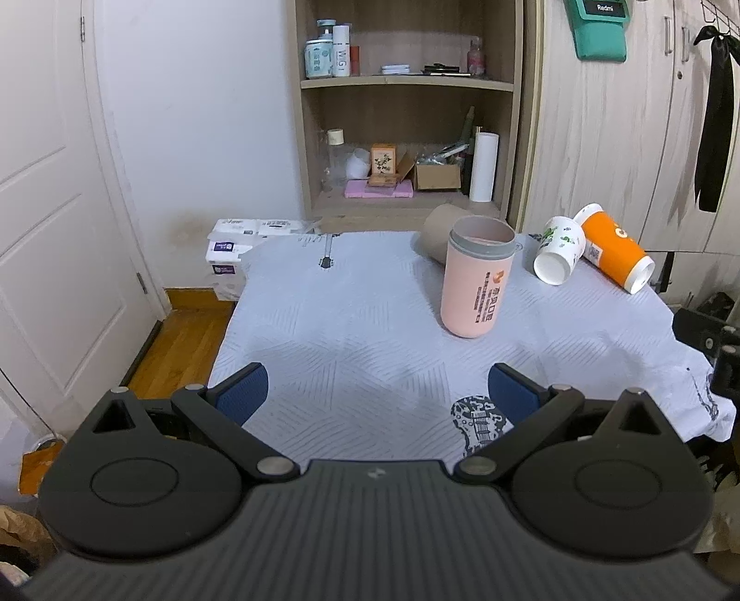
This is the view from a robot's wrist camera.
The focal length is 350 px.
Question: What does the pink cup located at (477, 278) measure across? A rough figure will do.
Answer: The pink cup located at (477, 278): about 6 centimetres.

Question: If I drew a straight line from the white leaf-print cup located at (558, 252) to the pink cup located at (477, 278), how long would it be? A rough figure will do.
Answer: Around 18 centimetres.

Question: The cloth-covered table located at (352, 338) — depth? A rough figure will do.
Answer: Roughly 35 centimetres.

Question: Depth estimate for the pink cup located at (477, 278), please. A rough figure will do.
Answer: Its depth is about 29 centimetres.

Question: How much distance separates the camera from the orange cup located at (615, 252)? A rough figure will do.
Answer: It's 40 centimetres away.

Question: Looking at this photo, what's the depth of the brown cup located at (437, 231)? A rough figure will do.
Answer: The depth is 42 centimetres.

